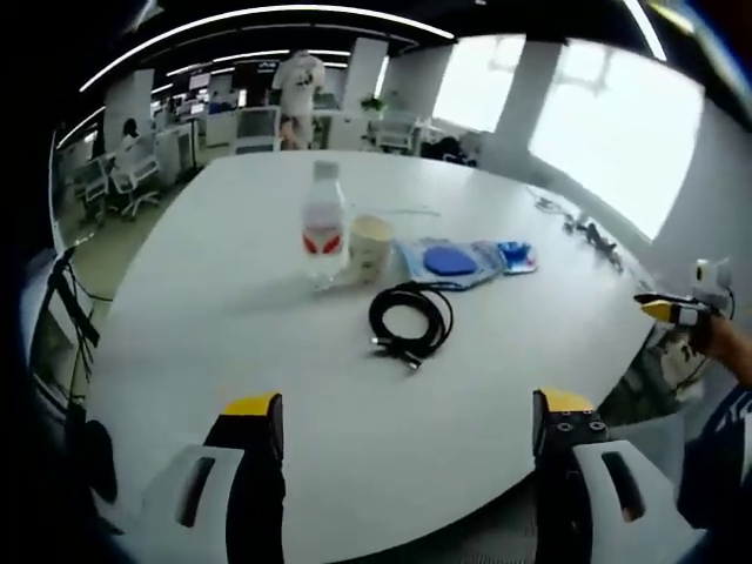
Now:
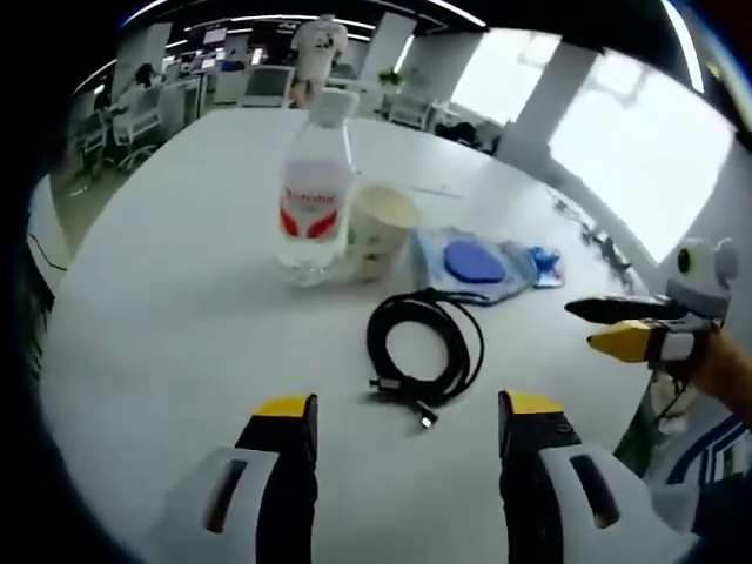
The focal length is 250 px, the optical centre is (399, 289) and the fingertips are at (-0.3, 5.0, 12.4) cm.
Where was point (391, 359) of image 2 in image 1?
[387, 328]
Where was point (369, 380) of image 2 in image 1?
[372, 342]
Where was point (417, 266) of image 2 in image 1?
[401, 267]
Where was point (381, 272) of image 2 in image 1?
[375, 274]
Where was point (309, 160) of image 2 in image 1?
[320, 205]
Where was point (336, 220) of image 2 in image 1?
[340, 241]
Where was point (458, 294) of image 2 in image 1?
[436, 284]
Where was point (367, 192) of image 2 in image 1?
[359, 221]
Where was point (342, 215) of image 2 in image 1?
[343, 239]
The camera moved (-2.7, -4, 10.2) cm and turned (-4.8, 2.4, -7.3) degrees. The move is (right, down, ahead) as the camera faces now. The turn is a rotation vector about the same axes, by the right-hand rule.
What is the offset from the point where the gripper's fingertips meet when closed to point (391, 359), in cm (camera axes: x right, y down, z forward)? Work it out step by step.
Same point in image 1: (387, 328)
Lens distortion: small
Corrected for the turn = (387, 328) rotated by (4.8, -2.4, 7.3) degrees = (373, 304)
Shift in y = 304 − 359 = -55 px
Pixels from centre = 304 − 289 = 15 px
Depth = (focal length × move down − pixels from centre × move ahead) ÷ shift = (250 × (-4) − 15 × 10.2) ÷ (-55) = (-1000 − 153) ÷ (-55) = -1153 ÷ (-55) = 21.0 cm
Right of the camera ≈ -0.7 cm
Down from the camera ≈ 6.0 cm
From the fingertips = (right, down, depth) − fingertips = (-0.7, 6.0, 21.0) − (-0.3, 5.0, 12.4) = (-0.4, 1.0, 8.6) cm
Between the fingers? no
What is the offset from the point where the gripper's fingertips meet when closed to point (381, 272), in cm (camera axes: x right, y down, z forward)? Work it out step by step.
Same point in image 1: (375, 274)
Lens distortion: small
Corrected for the turn = (375, 274) rotated by (4.8, -2.4, 7.3) degrees = (368, 249)
Shift in y = 249 − 272 = -23 px
Pixels from centre = 249 − 289 = -40 px
Depth = (focal length × move down − pixels from centre × move ahead) ÷ shift = (250 × (-4) − (-40) × 10.2) ÷ (-23) = (-1000 − (-408)) ÷ (-23) = -592 ÷ (-23) = 25.7 cm
Right of the camera = (x − centre x) × depth ÷ focal length = (381 − 399) × 25.7 ÷ 250 = -1.9 cm
Down from the camera = (y − centre y) × depth ÷ focal length = (272 − 289) × 25.7 ÷ 250 = -1.7 cm
From the fingertips = (right, down, depth) − fingertips = (-1.9, -1.7, 25.7) − (-0.3, 5.0, 12.4) = (-1.6, -6.7, 13.3) cm
Between the fingers? no
